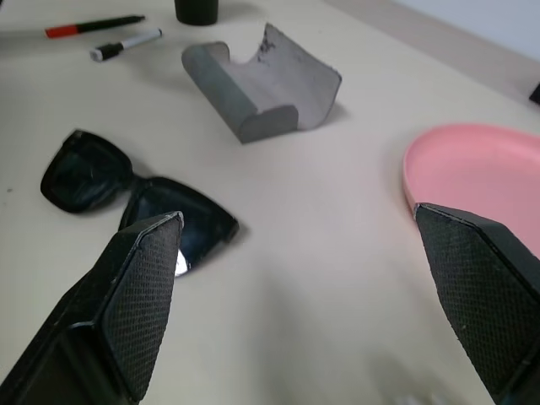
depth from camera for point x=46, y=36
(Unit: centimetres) 38.3
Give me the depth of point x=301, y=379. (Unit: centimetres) 15.4
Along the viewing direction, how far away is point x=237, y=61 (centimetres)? 39.5
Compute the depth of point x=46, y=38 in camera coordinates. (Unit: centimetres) 38.2
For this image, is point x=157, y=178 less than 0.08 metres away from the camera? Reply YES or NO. NO.
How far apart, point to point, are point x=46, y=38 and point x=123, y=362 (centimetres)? 45.1
